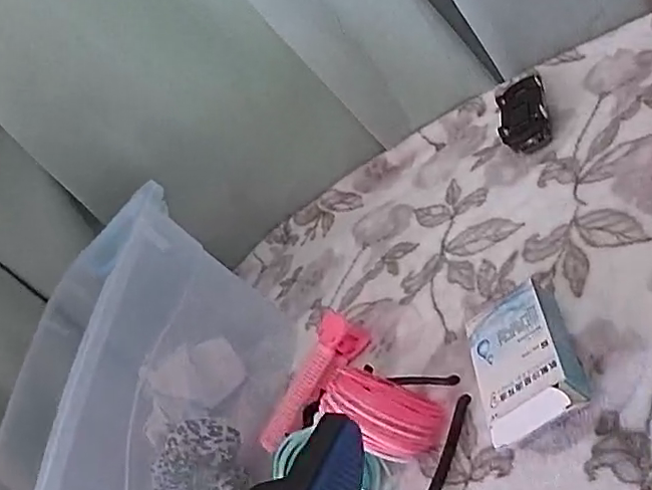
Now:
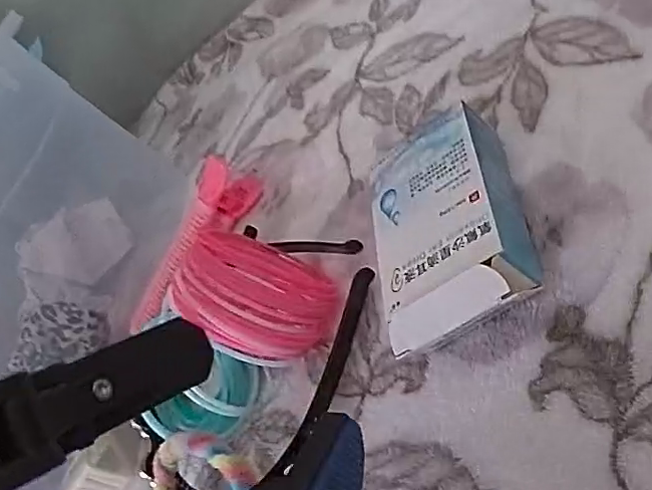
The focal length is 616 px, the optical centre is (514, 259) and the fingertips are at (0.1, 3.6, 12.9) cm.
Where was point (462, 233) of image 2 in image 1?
[538, 368]
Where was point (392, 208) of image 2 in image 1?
[487, 352]
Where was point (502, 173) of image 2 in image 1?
[560, 327]
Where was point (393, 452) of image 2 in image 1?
out of view
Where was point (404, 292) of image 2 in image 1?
[500, 408]
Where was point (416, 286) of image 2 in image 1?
[508, 404]
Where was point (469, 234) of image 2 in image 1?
[543, 368]
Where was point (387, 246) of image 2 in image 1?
[485, 378]
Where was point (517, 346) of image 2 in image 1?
[575, 441]
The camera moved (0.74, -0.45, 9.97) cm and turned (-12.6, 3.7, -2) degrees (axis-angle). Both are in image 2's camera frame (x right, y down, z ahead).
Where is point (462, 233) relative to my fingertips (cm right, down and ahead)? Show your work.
Match in image 1: (538, 368)
Lens distortion: small
Corrected for the turn = (538, 368) rotated by (12.6, -3.7, 2) degrees = (497, 231)
Parallax in x = 497 - 462 = 35 px
Pixels from centre = 497 - 514 = -17 px
Depth = (focal length * move right - pixels from centre * move ahead) / parallax = (616 * 0.74 - (-17) * 9.97) / 35 = (455.84 - (-169.49)) / 35 = 625.33 / 35 = 17.9 cm
Right of the camera = (x - centre x) * depth / focal length = (462 - 514) * 17.9 / 616 = -1.5 cm
Down from the camera = (y - centre y) * depth / focal length = (233 - 259) * 17.9 / 616 = -0.8 cm
Offset = (right, down, depth) - fingertips = (-1.5, -0.8, 17.9) - (0.1, 3.6, 12.9) = (-1.6, -4.4, 5.0) cm
Is that point where the fingertips would close? no
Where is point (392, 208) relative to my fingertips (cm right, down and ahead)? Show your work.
Match in image 1: (487, 352)
Lens distortion: small
Corrected for the turn = (487, 352) rotated by (12.6, -3.7, 2) degrees = (446, 214)
Parallax in x = 446 - 392 = 54 px
Pixels from centre = 446 - 514 = -68 px
Depth = (focal length * move right - pixels from centre * move ahead) / parallax = (616 * 0.74 - (-68) * 9.97) / 54 = (455.84 - (-677.96)) / 54 = 1133.8 / 54 = 21.0 cm
Right of the camera = (x - centre x) * depth / focal length = (392 - 514) * 21.0 / 616 = -4.2 cm
Down from the camera = (y - centre y) * depth / focal length = (208 - 259) * 21.0 / 616 = -1.7 cm
Offset = (right, down, depth) - fingertips = (-4.2, -1.7, 21.0) - (0.1, 3.6, 12.9) = (-4.3, -5.3, 8.1) cm
Is that point where the fingertips would close? no
